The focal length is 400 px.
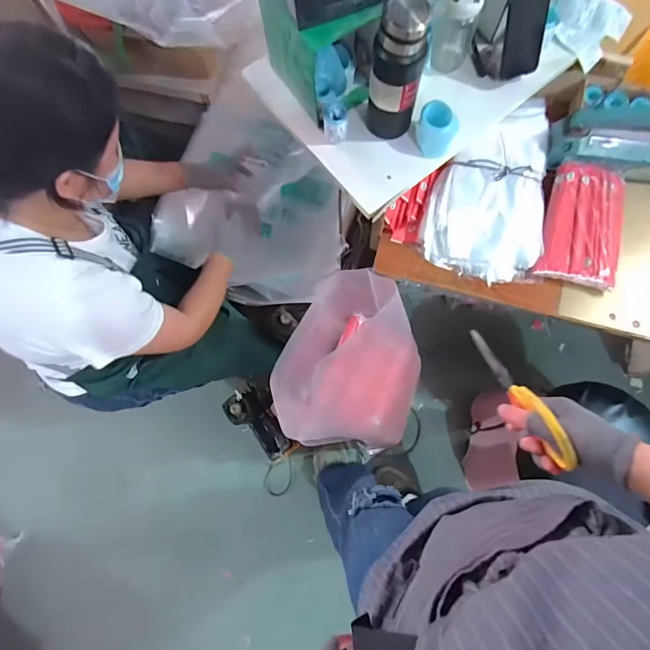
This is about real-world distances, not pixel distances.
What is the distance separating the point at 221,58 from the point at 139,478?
1221 mm

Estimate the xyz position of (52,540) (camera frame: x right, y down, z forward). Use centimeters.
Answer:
(-82.3, 65.3, 123.9)

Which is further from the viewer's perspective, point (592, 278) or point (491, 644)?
point (592, 278)

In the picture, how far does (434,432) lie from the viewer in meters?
1.229

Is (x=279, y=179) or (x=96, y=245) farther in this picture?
(x=279, y=179)

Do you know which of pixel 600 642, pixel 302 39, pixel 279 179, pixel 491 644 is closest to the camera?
pixel 600 642

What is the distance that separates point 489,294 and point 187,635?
4.071 feet

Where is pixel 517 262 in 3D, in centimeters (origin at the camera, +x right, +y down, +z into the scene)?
(38.9, -12.6, 80.5)

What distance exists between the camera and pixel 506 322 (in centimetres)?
126.5

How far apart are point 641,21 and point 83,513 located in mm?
2132

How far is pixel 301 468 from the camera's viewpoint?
124.9 cm

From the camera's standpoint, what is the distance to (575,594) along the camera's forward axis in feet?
0.720

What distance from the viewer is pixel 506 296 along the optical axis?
80.1cm

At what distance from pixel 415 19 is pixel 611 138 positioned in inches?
21.25

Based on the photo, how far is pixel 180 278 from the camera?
3.490 feet

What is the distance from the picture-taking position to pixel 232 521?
4.099ft

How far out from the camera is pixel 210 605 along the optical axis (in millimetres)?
1175

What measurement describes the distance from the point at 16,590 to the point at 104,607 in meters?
0.243

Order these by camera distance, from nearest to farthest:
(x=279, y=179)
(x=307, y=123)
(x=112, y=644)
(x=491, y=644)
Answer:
(x=491, y=644)
(x=307, y=123)
(x=279, y=179)
(x=112, y=644)

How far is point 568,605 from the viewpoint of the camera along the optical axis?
21.7 centimetres

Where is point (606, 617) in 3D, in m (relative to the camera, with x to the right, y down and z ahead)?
(0.143, 0.148, 0.198)

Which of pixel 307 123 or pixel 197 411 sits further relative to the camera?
pixel 197 411

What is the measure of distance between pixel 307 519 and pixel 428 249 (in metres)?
0.932
